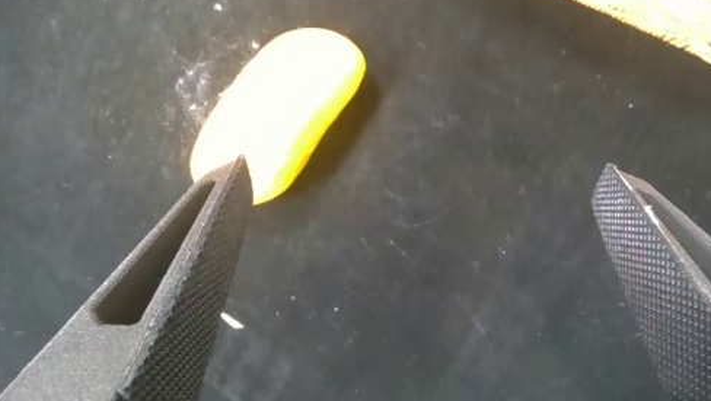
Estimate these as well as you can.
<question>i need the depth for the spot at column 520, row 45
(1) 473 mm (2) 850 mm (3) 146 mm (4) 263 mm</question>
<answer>(4)</answer>
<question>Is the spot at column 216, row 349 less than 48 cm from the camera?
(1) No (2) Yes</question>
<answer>(2)</answer>
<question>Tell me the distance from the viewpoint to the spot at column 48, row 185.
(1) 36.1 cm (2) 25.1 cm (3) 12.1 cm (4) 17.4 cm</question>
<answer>(1)</answer>
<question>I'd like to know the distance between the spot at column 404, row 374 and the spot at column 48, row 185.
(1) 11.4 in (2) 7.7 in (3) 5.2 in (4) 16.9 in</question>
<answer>(1)</answer>
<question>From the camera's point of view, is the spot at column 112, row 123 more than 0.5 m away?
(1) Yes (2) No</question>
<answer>(2)</answer>
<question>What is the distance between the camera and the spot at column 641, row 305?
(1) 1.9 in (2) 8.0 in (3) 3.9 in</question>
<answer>(3)</answer>
